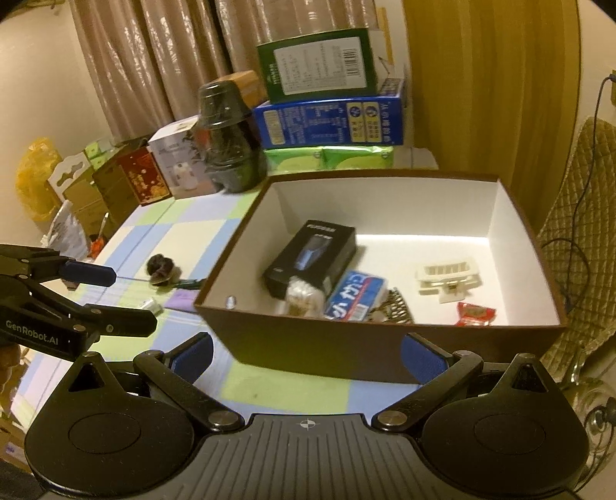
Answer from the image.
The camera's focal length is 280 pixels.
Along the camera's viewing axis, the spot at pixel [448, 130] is 59.9cm out.
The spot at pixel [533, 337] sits 17.7cm from the camera.
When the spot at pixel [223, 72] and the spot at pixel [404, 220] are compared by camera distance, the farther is the spot at pixel [223, 72].
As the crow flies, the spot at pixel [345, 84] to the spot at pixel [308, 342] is 41.5cm.
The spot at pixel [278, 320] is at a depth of 23.7cm.
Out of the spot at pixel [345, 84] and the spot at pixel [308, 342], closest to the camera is the spot at pixel [308, 342].
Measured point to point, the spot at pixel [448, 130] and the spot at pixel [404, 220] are 38.5cm apart.
